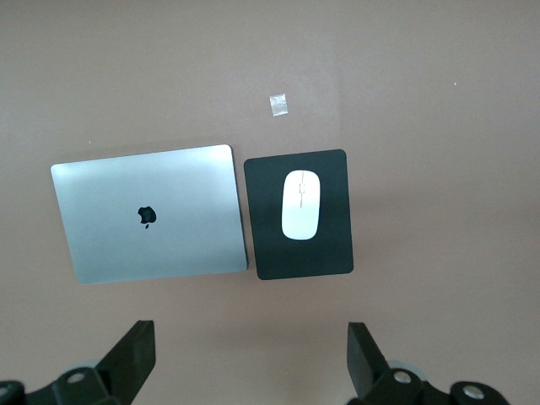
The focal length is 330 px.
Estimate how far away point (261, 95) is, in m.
0.505
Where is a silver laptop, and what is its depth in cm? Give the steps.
Pixel: (150, 215)
Edge pixels: (64, 227), (239, 207)
Size in pixels = √((239 - 64)² + (227 - 207)²) = 176 px
Physical size ≈ 30.6 cm
Distance = focal length × physical size / size in pixels = 330 × 30.6 / 176 = 57.4 cm
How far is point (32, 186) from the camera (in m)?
0.553
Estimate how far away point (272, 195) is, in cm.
53.5
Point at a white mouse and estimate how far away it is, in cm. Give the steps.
Pixel: (302, 185)
Edge pixels: (300, 170), (300, 240)
Size in pixels = 240 - 170 = 70 px
Physical size ≈ 11.3 cm
Distance = focal length × physical size / size in pixels = 330 × 11.3 / 70 = 53.3 cm
